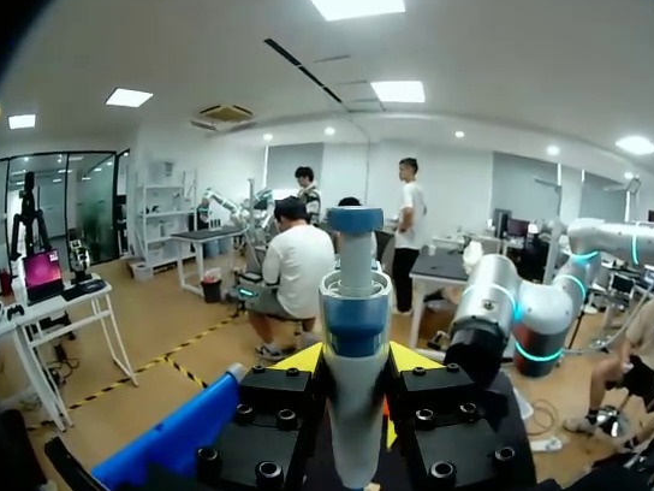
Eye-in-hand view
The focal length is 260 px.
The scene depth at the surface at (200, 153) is 15 feet.
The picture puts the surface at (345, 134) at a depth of 16 feet.
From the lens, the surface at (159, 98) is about 8 feet away.
